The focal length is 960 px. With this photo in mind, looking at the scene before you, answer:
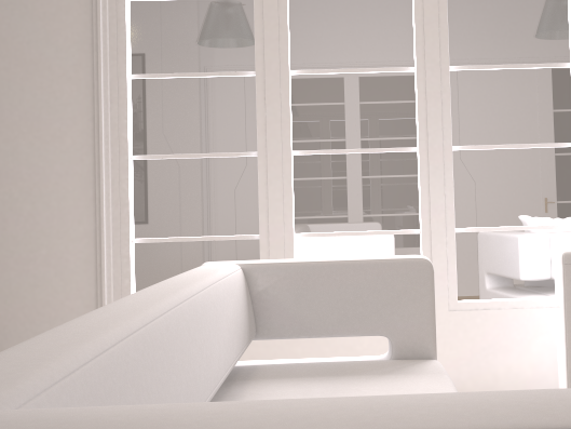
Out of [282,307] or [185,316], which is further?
[282,307]

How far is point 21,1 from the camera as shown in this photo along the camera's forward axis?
4827 millimetres

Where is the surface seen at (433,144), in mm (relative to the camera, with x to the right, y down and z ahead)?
(734, -347, 4700)

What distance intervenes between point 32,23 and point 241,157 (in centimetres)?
122

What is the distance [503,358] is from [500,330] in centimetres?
14

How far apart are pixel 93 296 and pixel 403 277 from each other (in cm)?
207

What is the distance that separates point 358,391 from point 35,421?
5.94 feet

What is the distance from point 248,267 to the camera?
3280 millimetres

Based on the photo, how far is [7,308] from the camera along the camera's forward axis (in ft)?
15.9

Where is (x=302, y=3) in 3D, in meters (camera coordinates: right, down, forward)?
(0.09, -1.06, 4.78)

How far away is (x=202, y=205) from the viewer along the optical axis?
4831mm

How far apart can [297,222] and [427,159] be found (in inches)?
28.4

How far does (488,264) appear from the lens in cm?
474

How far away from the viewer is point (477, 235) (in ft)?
15.6

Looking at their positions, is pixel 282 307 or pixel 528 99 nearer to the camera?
pixel 282 307

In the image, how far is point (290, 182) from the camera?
476cm

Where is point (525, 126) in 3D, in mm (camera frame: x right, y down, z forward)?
(1205, -438, 4716)

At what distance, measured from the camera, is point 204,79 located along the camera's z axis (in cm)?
482

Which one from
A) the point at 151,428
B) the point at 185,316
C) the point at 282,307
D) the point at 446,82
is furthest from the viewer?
the point at 446,82

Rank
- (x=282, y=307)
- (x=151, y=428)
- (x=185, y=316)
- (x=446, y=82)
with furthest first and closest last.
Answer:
(x=446, y=82) > (x=282, y=307) > (x=185, y=316) > (x=151, y=428)

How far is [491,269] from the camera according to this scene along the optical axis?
186 inches

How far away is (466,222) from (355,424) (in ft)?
13.0

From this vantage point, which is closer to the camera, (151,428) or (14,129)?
(151,428)
